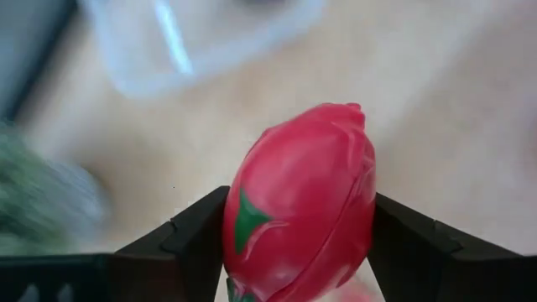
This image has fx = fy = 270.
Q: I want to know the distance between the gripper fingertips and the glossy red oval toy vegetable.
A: I'd put it at 3.8 cm.
